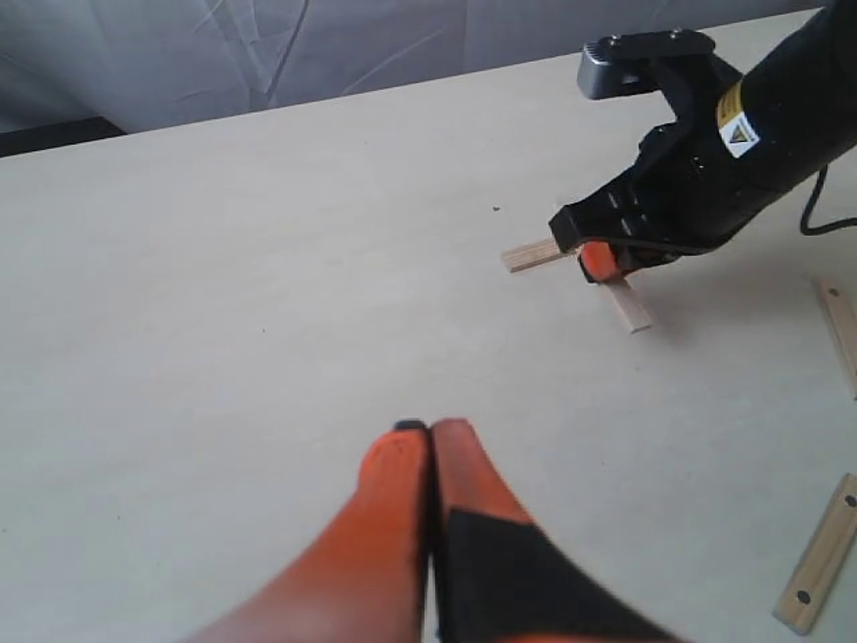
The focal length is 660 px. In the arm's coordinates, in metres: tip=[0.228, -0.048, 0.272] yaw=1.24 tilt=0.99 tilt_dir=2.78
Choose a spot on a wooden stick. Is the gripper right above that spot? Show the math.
Wooden stick: pixel (801, 602)
Going straight down, the gripper lands: below the image
Error right in the image ≈ 0.225 m
Error up in the image ≈ 0.037 m
Image right, in the arm's axes = (cos(yaw), sin(yaw)) = (cos(1.24), sin(1.24)) = (0.325, 0.946)
Image up, in the arm's axes = (-sin(yaw), cos(yaw)) = (-0.946, 0.325)
Move = error right * image right + error up * image up = 0.225 * (0.325, 0.946) + 0.037 * (-0.946, 0.325) = (0.038, 0.225) m
Target = tip + move = (0.228, -0.048) + (0.038, 0.225) = (0.266, 0.177) m
Length of the move = sqrt(0.038^2 + 0.225^2) = 0.228 m
Lined up (within 0.02 m)? 0.228 >= 0.02, so no
